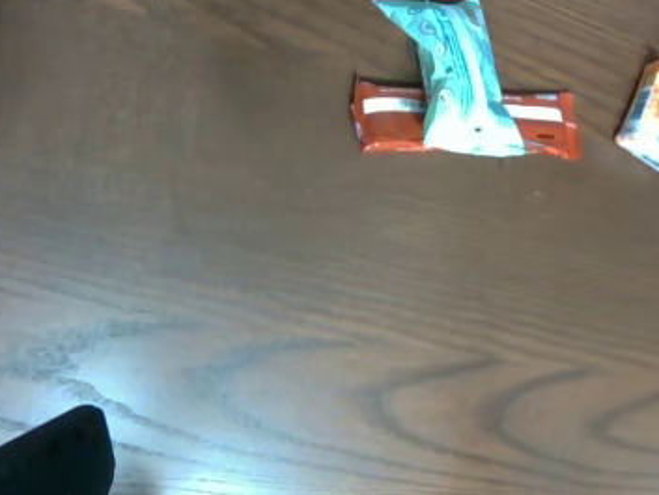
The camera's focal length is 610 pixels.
lateral correction for the pale green packet at (471, 126) - right
fingertips to the orange snack packet at (387, 105) - 32.8 cm
